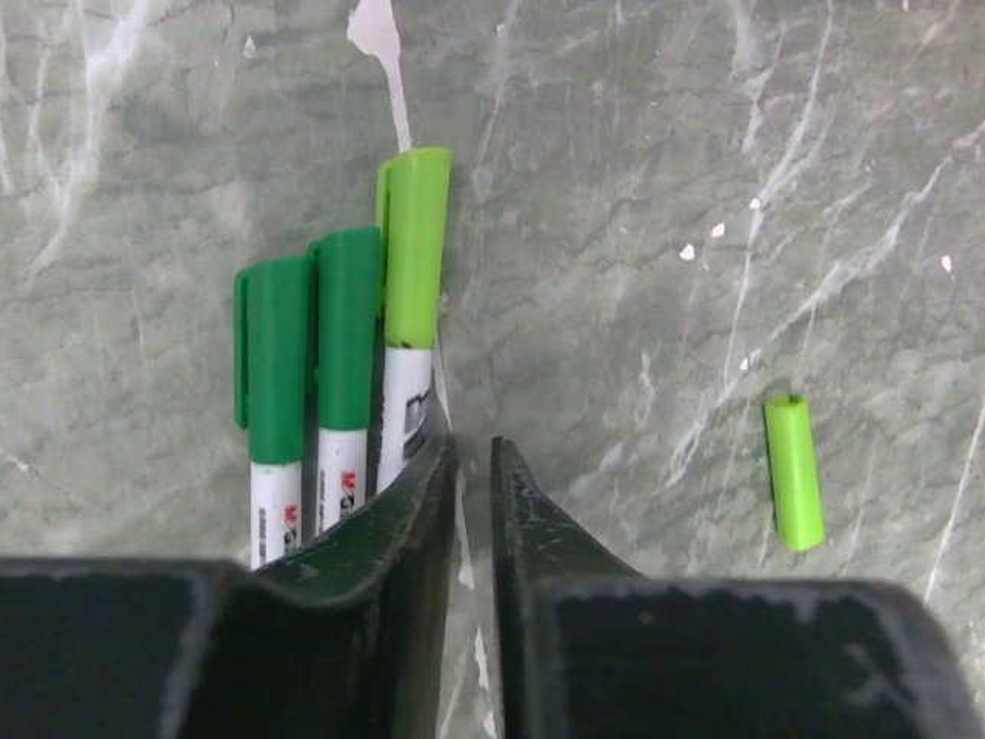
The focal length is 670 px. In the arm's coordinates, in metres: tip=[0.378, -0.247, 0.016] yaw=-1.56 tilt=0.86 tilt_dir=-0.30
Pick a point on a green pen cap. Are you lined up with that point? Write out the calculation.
Green pen cap: pixel (799, 524)
Where the gripper would land if lowered vertically: (463, 444)
Offset right in the picture ≈ 0.095 m
Offset up in the picture ≈ -0.025 m
Picture right, in the arm's axes = (cos(yaw), sin(yaw)) = (cos(-1.56), sin(-1.56)) = (0.011, -1.000)
Picture up, in the arm's axes = (-sin(yaw), cos(yaw)) = (1.000, 0.011)
Move = offset right × picture right + offset up × picture up = 0.095 × (0.011, -1.000) + (-0.025) × (1.000, 0.011) = (-0.024, -0.095) m
New position = tip + move = (0.378, -0.247) + (-0.024, -0.095) = (0.354, -0.342) m
Distance to move = √((-0.024)² + (-0.095)²) = 0.098 m
Lined up (within 0.02 m)? 0.098 ≥ 0.02, so no
